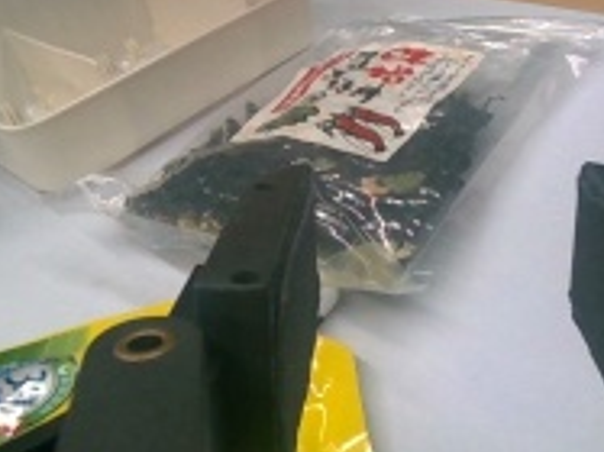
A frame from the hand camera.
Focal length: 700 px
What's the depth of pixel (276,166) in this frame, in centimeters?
32.5 centimeters
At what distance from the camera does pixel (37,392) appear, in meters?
0.272 meters
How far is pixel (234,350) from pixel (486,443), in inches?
7.0 inches
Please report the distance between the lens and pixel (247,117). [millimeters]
394 millimeters
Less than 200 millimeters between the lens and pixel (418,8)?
no
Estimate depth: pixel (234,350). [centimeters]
7.4 centimeters
